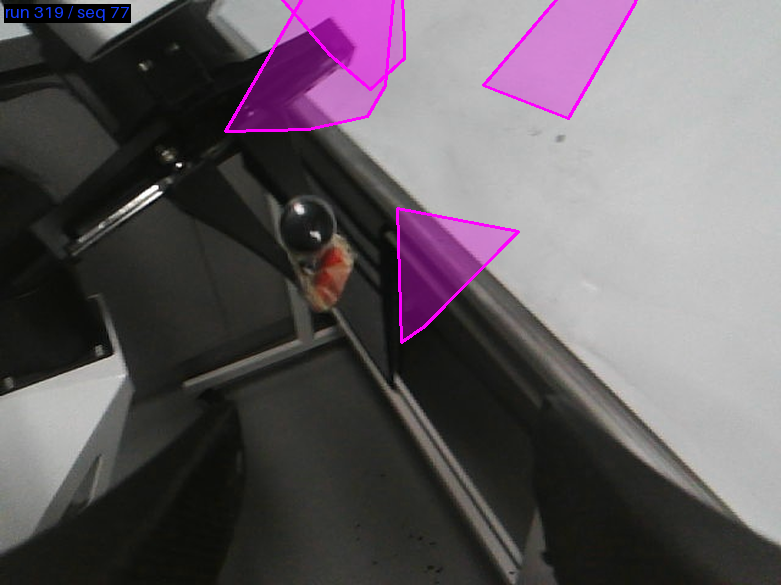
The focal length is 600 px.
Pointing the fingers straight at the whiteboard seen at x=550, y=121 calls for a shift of 11 cm right and 3 cm up.
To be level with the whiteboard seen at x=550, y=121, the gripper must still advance 32 cm.
